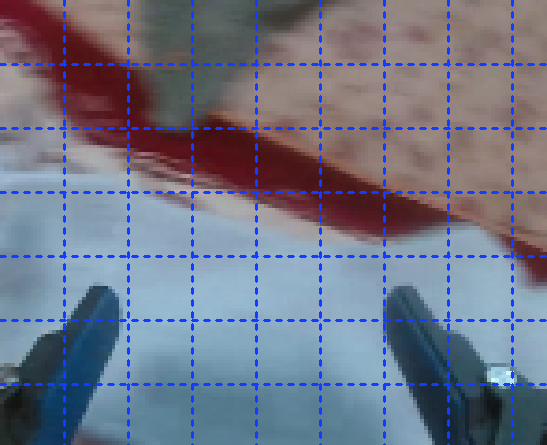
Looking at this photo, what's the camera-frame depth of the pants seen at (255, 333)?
24.8 cm
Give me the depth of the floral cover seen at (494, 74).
48.9 cm
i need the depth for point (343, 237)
43.0 cm
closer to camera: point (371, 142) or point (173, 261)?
Point (173, 261)
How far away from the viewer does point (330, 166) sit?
50.3 cm
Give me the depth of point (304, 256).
30.5 cm
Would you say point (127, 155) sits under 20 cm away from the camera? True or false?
False
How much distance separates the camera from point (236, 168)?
48.5 cm
